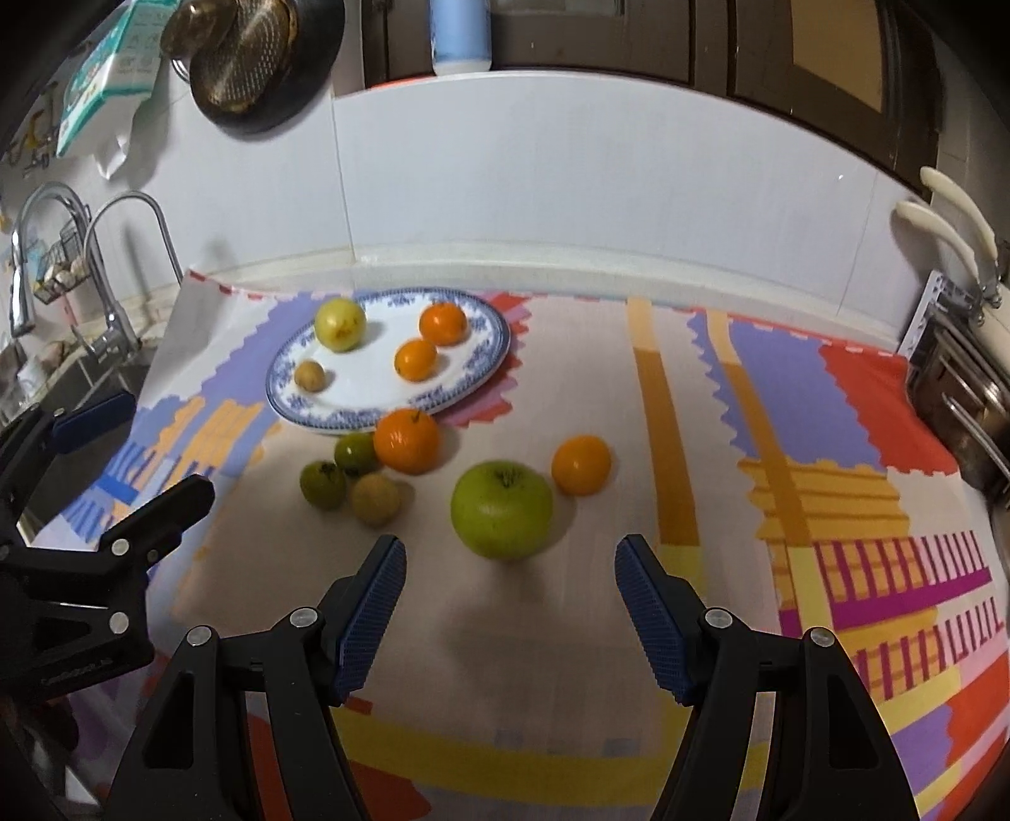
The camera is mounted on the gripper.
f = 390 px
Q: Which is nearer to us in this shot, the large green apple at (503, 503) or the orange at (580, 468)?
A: large green apple
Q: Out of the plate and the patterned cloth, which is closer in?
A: patterned cloth
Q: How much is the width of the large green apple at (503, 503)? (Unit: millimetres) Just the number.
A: 47
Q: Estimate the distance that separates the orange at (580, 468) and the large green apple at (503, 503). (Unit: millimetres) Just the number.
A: 58
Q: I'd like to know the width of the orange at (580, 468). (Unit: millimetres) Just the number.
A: 33
